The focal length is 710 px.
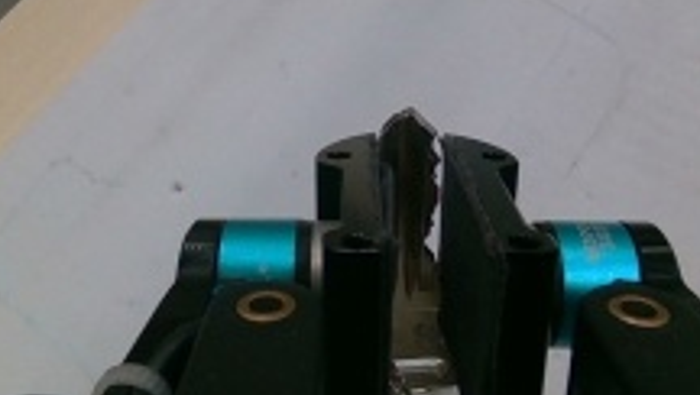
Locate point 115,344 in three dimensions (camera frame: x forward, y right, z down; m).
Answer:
(0.326, -0.108, 0.068)

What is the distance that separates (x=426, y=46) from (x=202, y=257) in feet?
0.97

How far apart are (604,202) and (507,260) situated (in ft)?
0.88

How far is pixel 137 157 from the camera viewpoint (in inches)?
14.03

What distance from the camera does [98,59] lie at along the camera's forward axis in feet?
1.24

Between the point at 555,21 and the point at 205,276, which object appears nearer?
the point at 205,276

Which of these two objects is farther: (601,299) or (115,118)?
(115,118)

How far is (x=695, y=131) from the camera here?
1.092 ft

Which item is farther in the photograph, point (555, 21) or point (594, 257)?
point (555, 21)

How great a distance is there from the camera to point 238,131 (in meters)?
0.36

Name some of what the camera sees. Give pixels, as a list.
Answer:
- keys [406, 163]

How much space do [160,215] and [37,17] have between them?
6.29 inches

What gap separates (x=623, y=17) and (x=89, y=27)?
0.29 metres

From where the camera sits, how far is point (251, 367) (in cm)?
6.3

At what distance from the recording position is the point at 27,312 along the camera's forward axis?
334 millimetres

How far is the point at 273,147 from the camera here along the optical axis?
0.35 metres

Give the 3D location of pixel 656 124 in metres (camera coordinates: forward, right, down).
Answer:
(0.336, 0.146, -0.035)

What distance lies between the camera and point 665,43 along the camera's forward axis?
349mm
